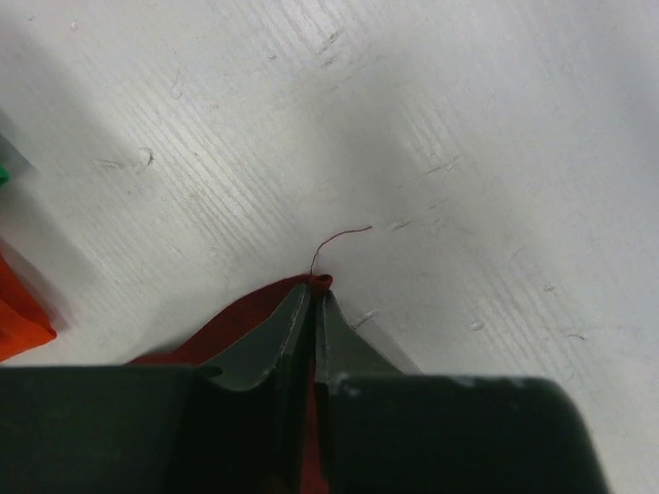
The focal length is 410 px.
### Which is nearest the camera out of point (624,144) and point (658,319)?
point (624,144)

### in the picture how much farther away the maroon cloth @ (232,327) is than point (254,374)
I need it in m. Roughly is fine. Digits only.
0.09

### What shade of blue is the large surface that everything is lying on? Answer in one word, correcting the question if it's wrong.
White

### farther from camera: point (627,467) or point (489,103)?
point (627,467)

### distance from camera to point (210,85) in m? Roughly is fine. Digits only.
0.13

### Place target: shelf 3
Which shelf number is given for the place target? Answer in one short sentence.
The place target is shelf 3.

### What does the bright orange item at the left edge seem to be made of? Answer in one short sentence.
It seems to be made of fabric.

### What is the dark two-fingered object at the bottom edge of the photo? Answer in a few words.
A robot gripper

